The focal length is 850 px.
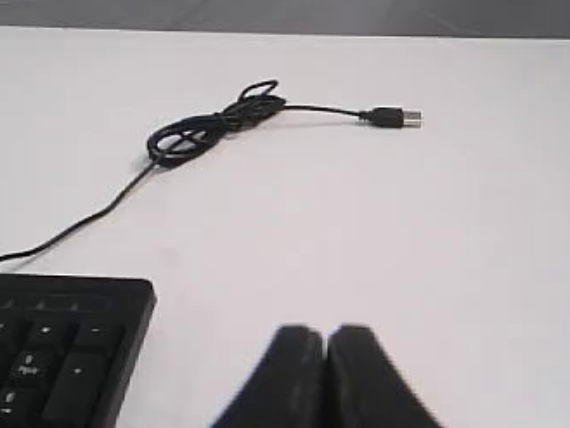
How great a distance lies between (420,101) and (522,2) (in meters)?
0.44

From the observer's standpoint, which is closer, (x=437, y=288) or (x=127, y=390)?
(x=127, y=390)

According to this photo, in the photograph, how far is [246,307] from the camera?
0.38 m

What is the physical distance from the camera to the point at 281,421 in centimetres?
8.9

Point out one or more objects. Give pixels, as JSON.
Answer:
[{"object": "cable", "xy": [201, 137]}]

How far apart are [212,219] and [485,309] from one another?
0.15 m

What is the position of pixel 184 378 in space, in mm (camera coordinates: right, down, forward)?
(-40, 66, 346)

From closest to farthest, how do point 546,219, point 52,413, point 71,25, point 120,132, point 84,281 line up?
point 52,413 < point 84,281 < point 546,219 < point 120,132 < point 71,25

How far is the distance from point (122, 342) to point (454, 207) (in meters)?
0.19

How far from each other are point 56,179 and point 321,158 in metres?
0.15

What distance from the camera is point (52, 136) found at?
52.2 cm

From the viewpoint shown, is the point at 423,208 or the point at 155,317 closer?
the point at 155,317

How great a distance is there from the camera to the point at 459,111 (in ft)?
1.75

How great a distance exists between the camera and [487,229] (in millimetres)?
426

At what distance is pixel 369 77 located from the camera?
0.58 meters

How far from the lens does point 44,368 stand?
32.4 centimetres

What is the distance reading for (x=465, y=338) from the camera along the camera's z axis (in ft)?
1.18

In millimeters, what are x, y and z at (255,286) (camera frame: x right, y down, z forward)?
(-13, 33, 392)
